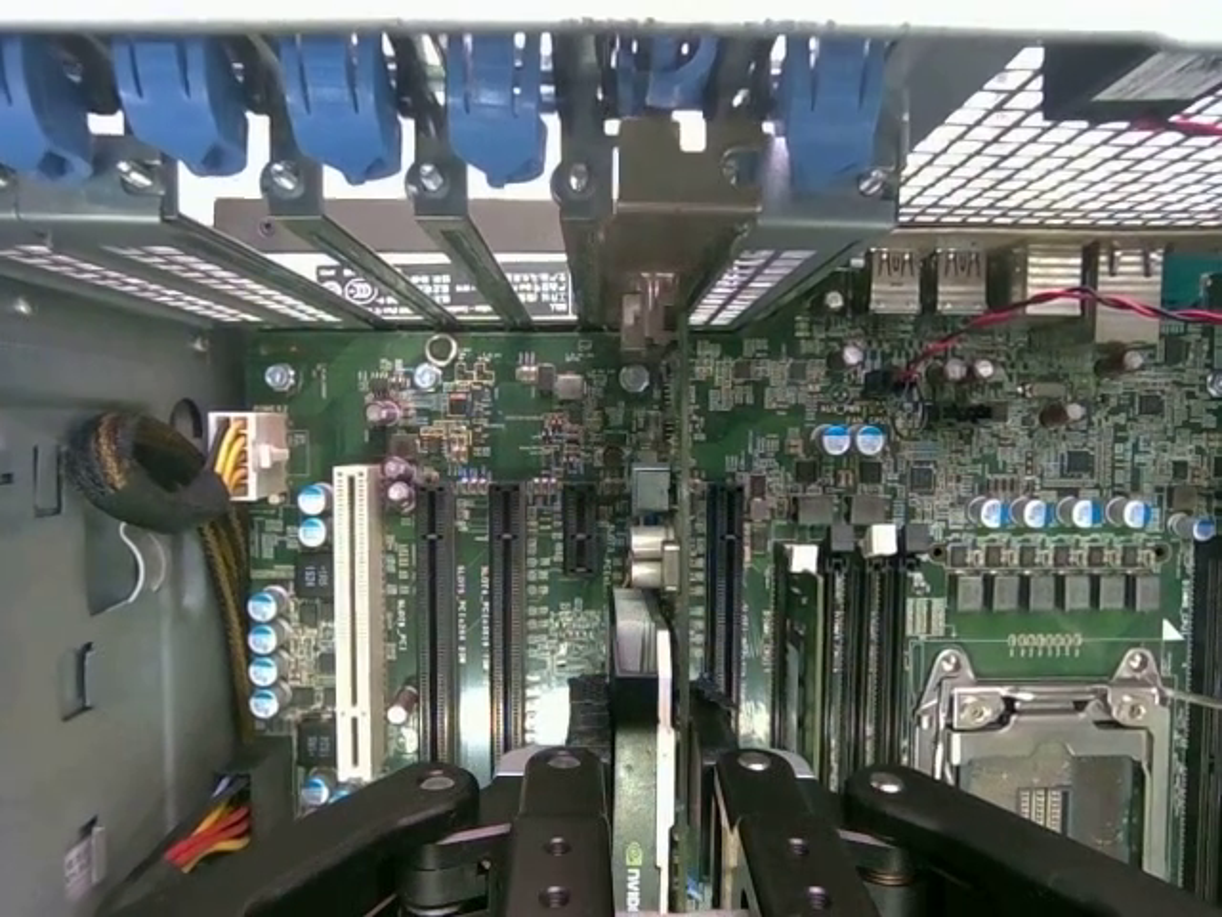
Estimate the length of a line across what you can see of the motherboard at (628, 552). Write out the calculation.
Actual span ≈ 27.5 cm
Edge pixels: (253, 523), (1201, 598)
Apparent span = √((1201 - 253)² + (598 - 523)²) = 951 px
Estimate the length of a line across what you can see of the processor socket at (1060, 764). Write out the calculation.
Actual span ≈ 7.6 cm
Edge pixels: (913, 764), (1169, 764)
Apparent span = 1169 - 913 = 256 px
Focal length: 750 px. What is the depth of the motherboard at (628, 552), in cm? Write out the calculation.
Distance = focal length · actual span / apparent span = 750 · 27.5 / 951 = 21.7 cm
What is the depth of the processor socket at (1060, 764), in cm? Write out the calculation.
Distance = focal length · actual span / apparent span = 750 · 7.6 / 256 = 22.3 cm
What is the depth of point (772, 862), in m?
0.08
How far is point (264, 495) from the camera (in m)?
0.20
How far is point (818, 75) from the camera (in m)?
0.09
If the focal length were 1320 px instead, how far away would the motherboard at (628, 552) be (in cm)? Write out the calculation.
Distance = focal length · actual span / apparent span = 1320 · 27.5 / 951 = 38.2 cm
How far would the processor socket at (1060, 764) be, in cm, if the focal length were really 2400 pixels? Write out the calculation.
Distance = focal length · actual span / apparent span = 2400 · 7.6 / 256 = 71.2 cm
